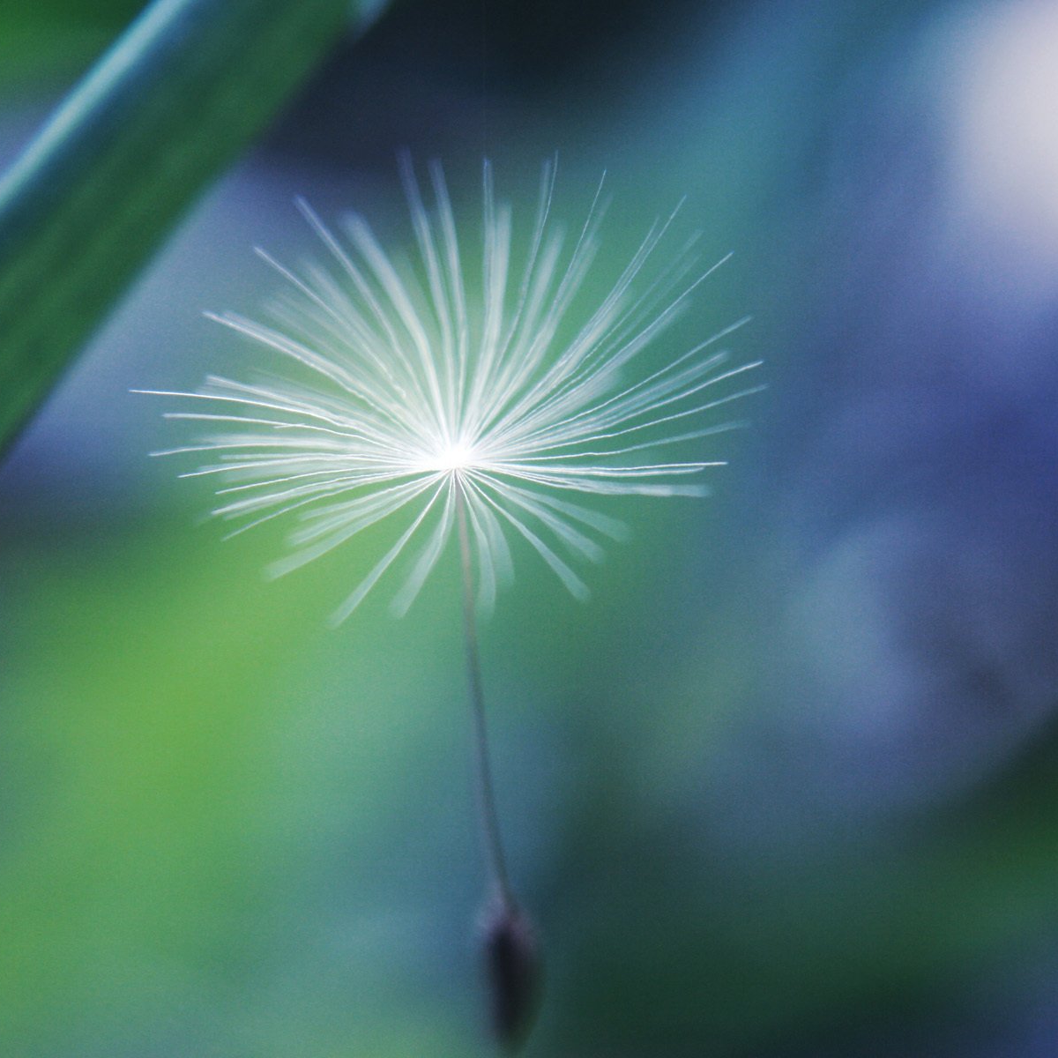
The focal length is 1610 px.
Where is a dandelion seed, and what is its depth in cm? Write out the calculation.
Pixel: (468, 430)
Edge pixels: (488, 167), (495, 1033)
Apparent span = sqrt((495 - 488)**2 + (1033 - 167)**2) = 866 px
Real span ~ 1.8 cm
Depth = focal length * real span / apparent span = 1610 * 1.8 / 866 = 3.3 cm
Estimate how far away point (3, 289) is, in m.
0.03
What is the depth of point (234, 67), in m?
0.03
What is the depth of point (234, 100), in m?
0.03
